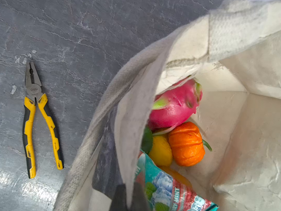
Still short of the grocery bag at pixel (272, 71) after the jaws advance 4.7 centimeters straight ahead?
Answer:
yes
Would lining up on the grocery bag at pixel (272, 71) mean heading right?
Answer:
yes
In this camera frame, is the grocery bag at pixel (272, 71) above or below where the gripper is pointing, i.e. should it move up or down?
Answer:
up
